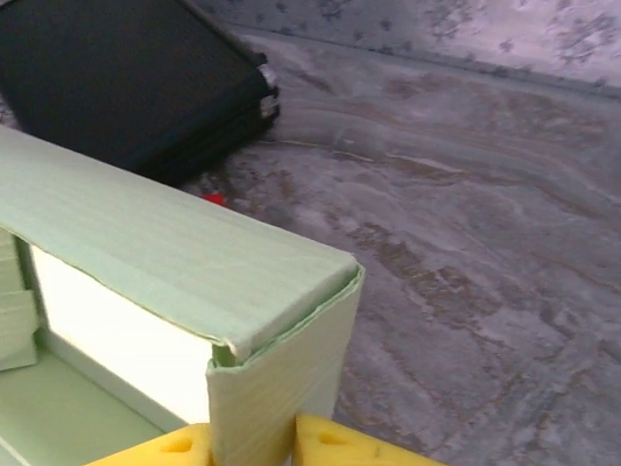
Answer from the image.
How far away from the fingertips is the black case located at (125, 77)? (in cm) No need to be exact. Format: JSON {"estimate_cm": 39}
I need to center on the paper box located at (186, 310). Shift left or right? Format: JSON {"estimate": "left"}
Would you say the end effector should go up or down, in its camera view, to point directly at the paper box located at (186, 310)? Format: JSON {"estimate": "up"}
